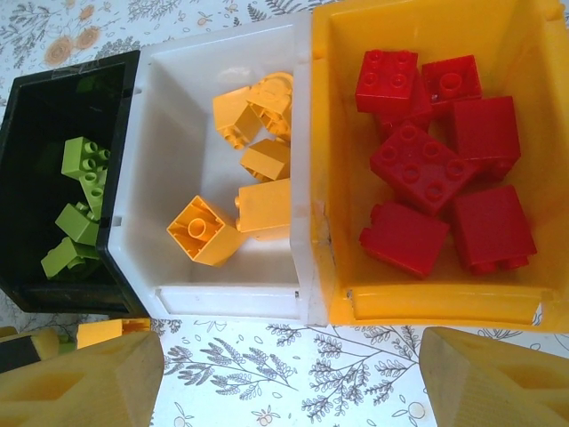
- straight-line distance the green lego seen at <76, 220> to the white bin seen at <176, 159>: 0.099 m.
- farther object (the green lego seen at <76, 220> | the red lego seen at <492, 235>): The green lego.
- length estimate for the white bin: 0.180 m.
